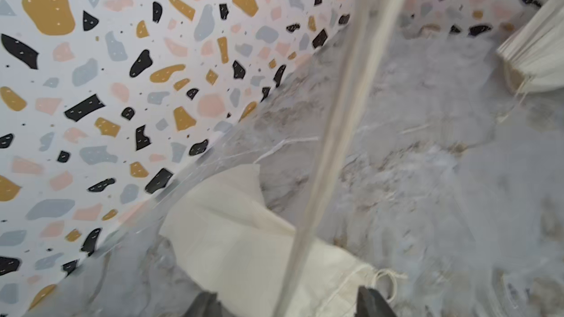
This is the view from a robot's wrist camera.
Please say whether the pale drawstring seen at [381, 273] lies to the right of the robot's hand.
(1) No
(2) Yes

2

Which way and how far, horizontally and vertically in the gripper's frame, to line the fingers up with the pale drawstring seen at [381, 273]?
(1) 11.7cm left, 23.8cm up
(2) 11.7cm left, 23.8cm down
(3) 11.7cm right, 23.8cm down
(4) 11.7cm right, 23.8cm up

3

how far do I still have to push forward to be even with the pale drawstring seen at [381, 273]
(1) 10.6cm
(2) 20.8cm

2

